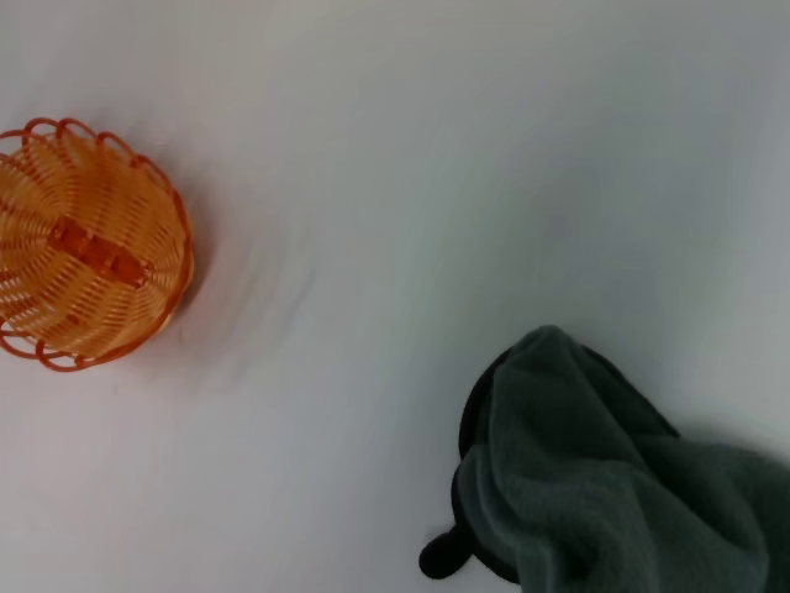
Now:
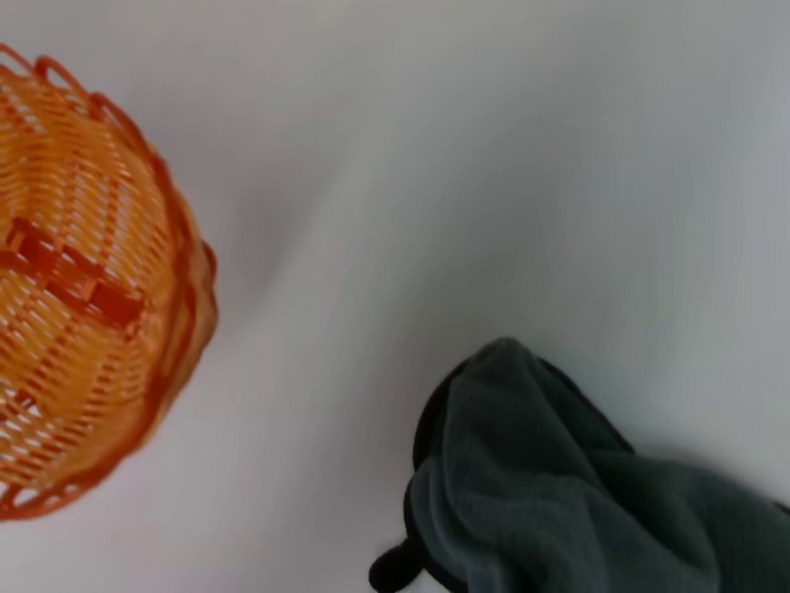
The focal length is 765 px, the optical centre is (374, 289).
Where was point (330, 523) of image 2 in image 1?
[379, 511]
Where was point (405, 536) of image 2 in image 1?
[453, 523]
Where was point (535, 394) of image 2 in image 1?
[579, 381]
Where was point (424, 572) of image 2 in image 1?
[473, 558]
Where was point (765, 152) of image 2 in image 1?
out of view
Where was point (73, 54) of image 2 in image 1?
[118, 63]
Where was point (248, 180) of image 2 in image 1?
[290, 179]
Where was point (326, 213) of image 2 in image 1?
[367, 208]
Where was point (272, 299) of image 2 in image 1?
[316, 294]
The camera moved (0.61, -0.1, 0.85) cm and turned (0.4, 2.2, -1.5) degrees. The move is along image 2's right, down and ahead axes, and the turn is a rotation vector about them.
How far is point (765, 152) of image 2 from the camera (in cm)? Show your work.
Match in image 1: out of view, so can't triangulate
Estimated depth ~ 36.4 cm
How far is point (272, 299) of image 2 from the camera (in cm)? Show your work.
Match in image 1: (316, 294)
Lens distortion: small
Without the rotation = (316, 294) rotated by (-0.4, -2.2, 1.5) degrees = (286, 297)
Shift in x = 286 - 272 = 14 px
Pixels from centre = 286 - 374 = -88 px
Depth = (focal length * move right - pixels from centre * move ahead) / shift = (765 * 0.61 - (-88) * 0.85) / 14 = (466.65 - (-74.8)) / 14 = 541.45 / 14 = 38.7 cm
